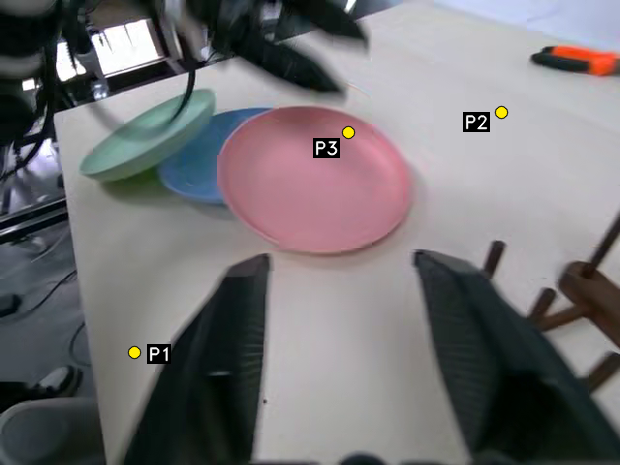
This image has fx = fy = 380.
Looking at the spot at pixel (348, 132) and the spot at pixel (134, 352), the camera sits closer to the spot at pixel (134, 352).
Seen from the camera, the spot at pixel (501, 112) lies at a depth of forty-five centimetres.
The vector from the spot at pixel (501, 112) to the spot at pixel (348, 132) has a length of nineteen centimetres.
